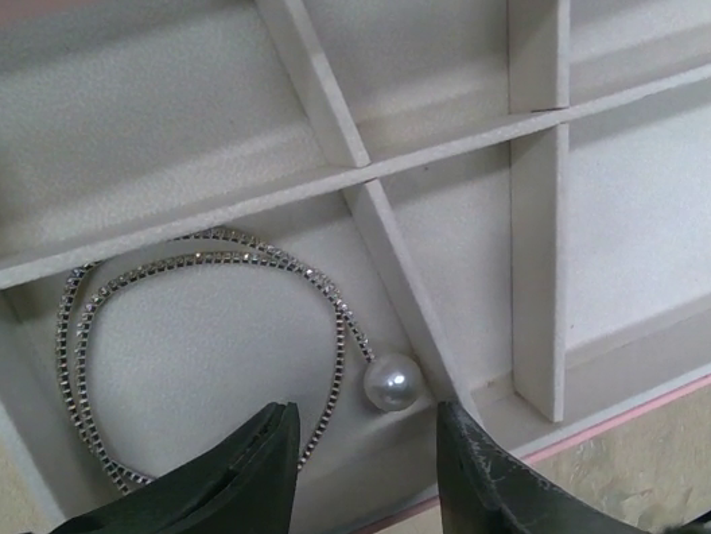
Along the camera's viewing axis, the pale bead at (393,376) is 15.2 cm out.
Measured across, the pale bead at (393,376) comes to 1.5 cm.
